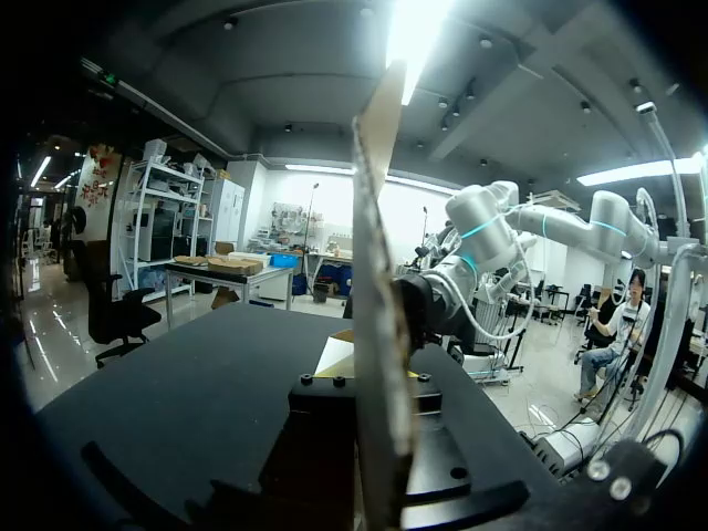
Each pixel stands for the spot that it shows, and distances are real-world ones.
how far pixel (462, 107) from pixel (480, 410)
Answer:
3.37 meters
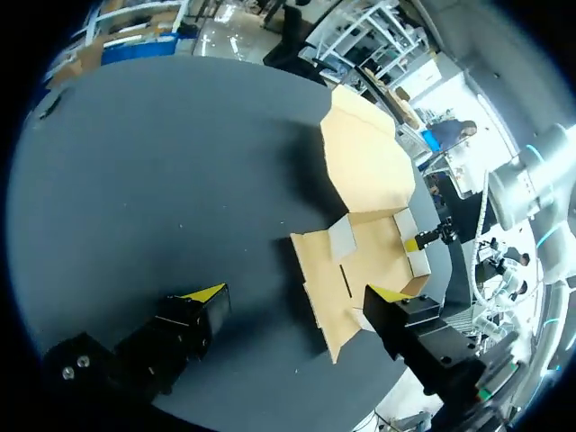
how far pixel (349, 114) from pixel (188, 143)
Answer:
0.21 meters
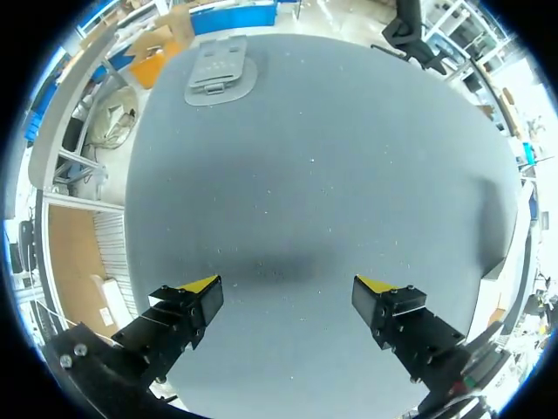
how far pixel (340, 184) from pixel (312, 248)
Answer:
0.06 meters
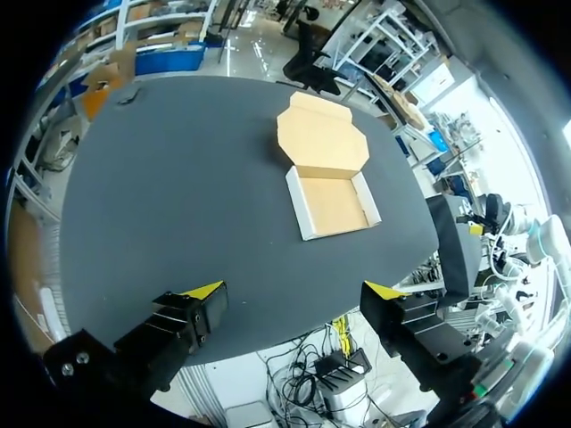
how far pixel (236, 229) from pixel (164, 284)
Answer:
0.15 meters
